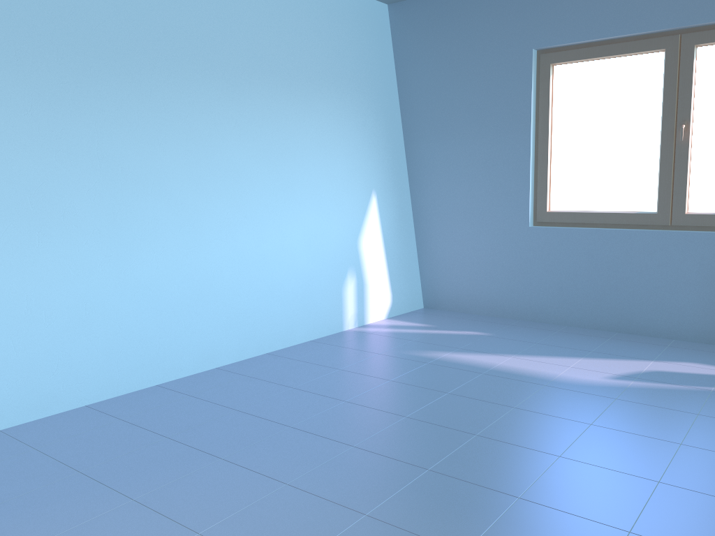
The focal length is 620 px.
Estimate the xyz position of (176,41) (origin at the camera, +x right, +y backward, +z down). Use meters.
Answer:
(-1.00, -3.41, -1.25)

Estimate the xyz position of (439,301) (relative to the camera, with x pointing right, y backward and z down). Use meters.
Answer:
(0.68, -5.12, 0.28)

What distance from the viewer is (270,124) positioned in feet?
12.9

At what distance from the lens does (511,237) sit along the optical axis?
4668 mm

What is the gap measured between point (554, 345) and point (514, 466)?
1823 mm

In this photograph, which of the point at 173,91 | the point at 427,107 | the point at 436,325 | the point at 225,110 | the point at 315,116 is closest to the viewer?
the point at 173,91

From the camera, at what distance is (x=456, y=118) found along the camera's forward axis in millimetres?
4825

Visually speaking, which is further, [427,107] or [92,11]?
[427,107]

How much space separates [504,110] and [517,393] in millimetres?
2337

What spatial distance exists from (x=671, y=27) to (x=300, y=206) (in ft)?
8.48

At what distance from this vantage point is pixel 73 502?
2108 millimetres

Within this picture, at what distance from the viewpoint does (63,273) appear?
291 cm

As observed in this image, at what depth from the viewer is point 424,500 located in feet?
6.84

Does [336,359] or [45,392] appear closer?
[45,392]

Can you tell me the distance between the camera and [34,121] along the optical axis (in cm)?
278

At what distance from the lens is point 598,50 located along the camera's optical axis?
165 inches

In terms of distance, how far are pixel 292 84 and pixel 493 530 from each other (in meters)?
3.13

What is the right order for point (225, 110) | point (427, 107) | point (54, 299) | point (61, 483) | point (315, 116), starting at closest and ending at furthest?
point (61, 483) → point (54, 299) → point (225, 110) → point (315, 116) → point (427, 107)

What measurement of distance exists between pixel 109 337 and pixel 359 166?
2279 millimetres

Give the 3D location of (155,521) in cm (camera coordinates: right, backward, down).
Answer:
(-65, -198, 81)

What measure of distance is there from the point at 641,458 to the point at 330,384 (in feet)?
5.05

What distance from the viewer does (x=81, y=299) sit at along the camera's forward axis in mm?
2984
